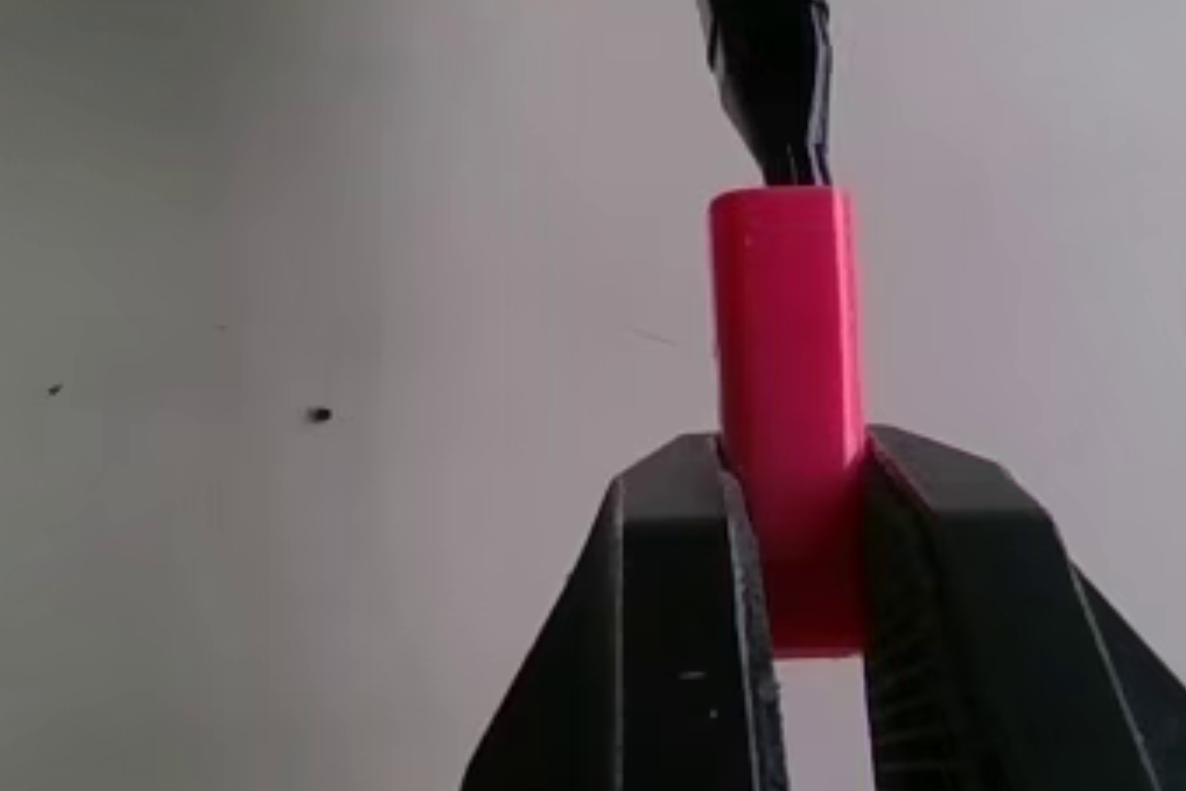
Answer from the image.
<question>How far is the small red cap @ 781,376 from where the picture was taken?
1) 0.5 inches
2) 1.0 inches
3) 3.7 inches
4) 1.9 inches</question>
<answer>3)</answer>
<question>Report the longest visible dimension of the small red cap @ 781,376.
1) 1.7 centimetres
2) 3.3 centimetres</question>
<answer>2)</answer>
